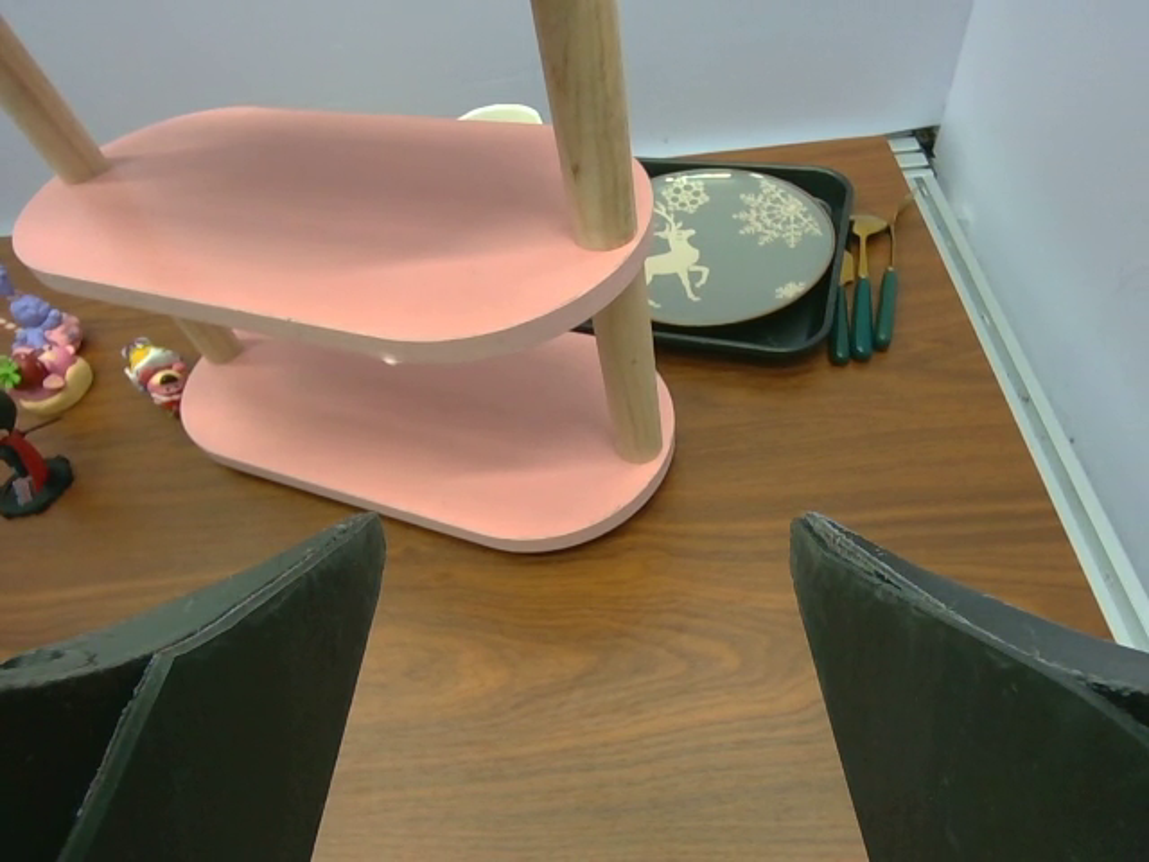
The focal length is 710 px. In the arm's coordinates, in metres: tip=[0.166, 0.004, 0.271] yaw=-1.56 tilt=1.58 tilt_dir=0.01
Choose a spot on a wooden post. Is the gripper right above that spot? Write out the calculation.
Wooden post: at (580, 49)
Spot straight below the gripper: (669, 816)
Error right in the image ~ 0.002 m
Error up in the image ~ 0.185 m
Image right, in the arm's axes = (cos(yaw), sin(yaw)) = (cos(-1.56), sin(-1.56)) = (0.011, -1.000)
Image up, in the arm's axes = (-sin(yaw), cos(yaw)) = (1.000, 0.011)
Move = error right * image right + error up * image up = 0.002 * (0.011, -1.000) + 0.185 * (1.000, 0.011) = (0.185, 0.000) m
Goal = tip + move = (0.166, 0.004) + (0.185, 0.000) = (0.351, 0.004) m
Distance to move = sqrt(0.185**2 + 0.000**2) = 0.185 m
Lined up (within 0.02 m)? 0.185 >= 0.02, so no
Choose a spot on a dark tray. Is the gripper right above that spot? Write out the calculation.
Dark tray: at (787, 333)
Spot straight below the gripper: (669, 816)
Error right in the image ~ 0.111 m
Error up in the image ~ 0.321 m
Image right, in the arm's axes = (cos(yaw), sin(yaw)) = (cos(-1.56), sin(-1.56)) = (0.011, -1.000)
Image up, in the arm's axes = (-sin(yaw), cos(yaw)) = (1.000, 0.011)
Move = error right * image right + error up * image up = 0.111 * (0.011, -1.000) + 0.321 * (1.000, 0.011) = (0.322, -0.107) m
Goal = tip + move = (0.166, 0.004) + (0.322, -0.107) = (0.488, -0.103) m
Distance to move = sqrt(0.322**2 + (-0.107)**2) = 0.339 m
Lined up (within 0.02 m)? 0.339 >= 0.02, so no
